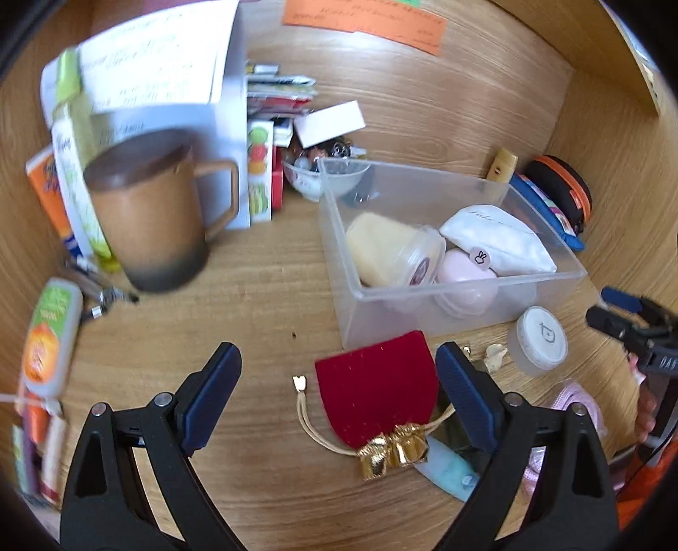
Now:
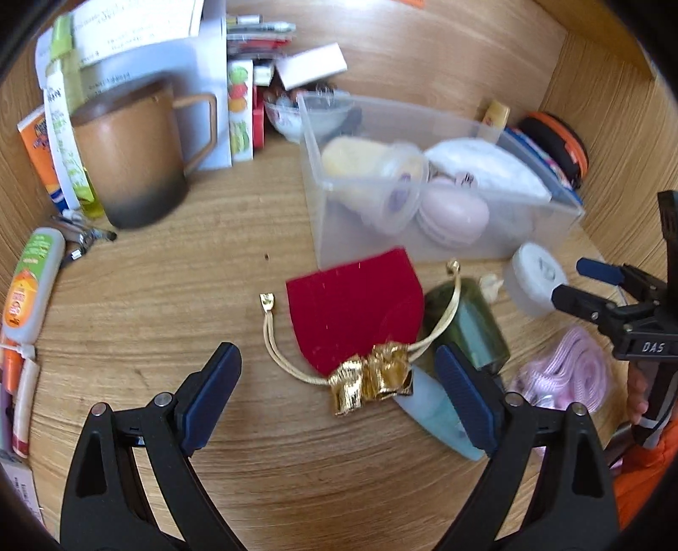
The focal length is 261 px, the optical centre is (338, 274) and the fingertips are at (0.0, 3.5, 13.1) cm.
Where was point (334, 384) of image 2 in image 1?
[362, 456]
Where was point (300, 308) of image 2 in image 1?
[329, 387]
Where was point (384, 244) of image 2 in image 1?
[403, 326]
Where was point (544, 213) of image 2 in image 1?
[549, 282]
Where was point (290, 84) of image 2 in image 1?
[308, 144]
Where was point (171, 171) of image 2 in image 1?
[193, 240]
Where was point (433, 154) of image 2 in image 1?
[449, 230]
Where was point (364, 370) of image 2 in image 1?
[388, 446]
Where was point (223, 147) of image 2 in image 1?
[242, 210]
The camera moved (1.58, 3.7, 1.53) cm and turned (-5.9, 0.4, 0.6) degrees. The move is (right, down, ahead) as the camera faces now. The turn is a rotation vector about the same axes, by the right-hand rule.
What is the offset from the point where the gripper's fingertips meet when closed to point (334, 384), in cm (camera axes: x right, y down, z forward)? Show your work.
Same point in image 1: (362, 456)
Lens distortion: too large to triangulate
Depth by eye ≈ 11.2 cm
Right of the camera ≈ -0.2 cm
Down from the camera ≈ 5.0 cm
Offset = (right, down, depth) - fingertips = (-0.2, 5.0, 11.2) - (0.0, 3.5, 13.1) = (-0.2, 1.5, -1.9) cm
Would closing now pinch that exact spot? yes
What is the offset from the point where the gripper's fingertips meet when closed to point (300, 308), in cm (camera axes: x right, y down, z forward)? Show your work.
Same point in image 1: (329, 387)
Lens distortion: too large to triangulate
Depth by eye ≈ 14.9 cm
Right of the camera = (x - centre x) · depth / focal length = (300 - 338) · 14.9 / 261 = -2.2 cm
Down from the camera = (y - centre y) · depth / focal length = (308 - 274) · 14.9 / 261 = 1.9 cm
Offset = (right, down, depth) - fingertips = (-2.2, 1.9, 14.9) - (0.0, 3.5, 13.1) = (-2.2, -1.6, 1.8) cm
Would closing now pinch that exact spot? no
